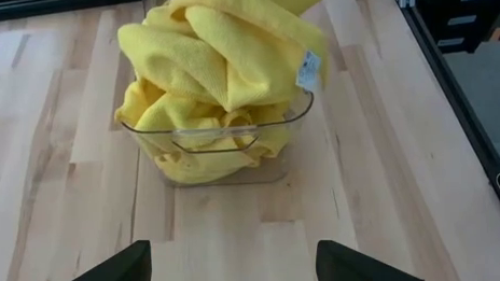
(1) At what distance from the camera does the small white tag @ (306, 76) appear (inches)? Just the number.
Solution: 11.3
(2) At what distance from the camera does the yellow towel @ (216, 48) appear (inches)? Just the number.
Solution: 11.4
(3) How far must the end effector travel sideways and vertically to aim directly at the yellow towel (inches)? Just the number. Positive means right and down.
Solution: [0.0, -2.7]
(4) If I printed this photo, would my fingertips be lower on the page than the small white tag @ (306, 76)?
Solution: yes
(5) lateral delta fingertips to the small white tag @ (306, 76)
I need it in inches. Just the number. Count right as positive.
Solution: 2.9
